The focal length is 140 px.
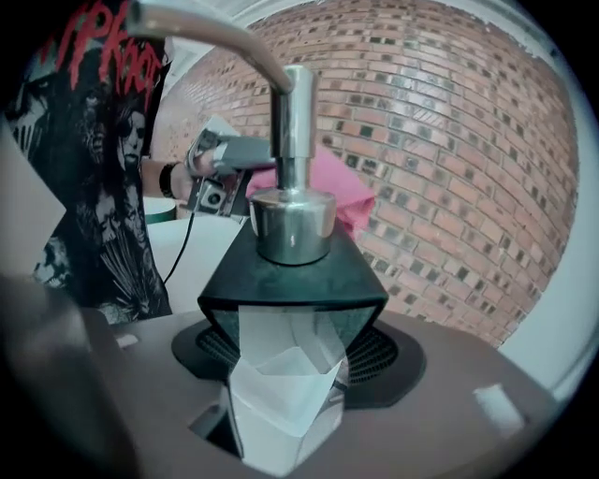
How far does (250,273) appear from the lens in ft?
0.22

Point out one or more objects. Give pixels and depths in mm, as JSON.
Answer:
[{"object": "soap dispenser", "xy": [292, 281], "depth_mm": 63}, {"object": "shiny pump", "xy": [292, 220], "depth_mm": 63}]

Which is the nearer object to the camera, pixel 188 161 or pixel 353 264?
pixel 353 264

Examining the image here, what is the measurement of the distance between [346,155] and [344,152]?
0.01 meters

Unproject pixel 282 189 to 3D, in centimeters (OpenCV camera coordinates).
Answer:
(-0.8, -2.4, 7.1)

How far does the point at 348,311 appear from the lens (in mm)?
55

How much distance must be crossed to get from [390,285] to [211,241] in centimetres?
85.5

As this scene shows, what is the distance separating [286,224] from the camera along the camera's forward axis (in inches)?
2.52

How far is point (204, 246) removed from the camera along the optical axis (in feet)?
2.09

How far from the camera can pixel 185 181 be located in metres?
0.17

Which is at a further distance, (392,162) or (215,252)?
(215,252)

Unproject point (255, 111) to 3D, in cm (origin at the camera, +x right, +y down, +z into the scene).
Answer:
(-23.1, -66.8, 60.2)

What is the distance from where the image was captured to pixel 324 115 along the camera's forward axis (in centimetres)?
45.3

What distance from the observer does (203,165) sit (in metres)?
0.15

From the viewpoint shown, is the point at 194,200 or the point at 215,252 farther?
the point at 215,252

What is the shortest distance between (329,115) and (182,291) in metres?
0.87

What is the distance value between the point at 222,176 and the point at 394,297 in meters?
0.66

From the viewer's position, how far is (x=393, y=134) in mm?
357
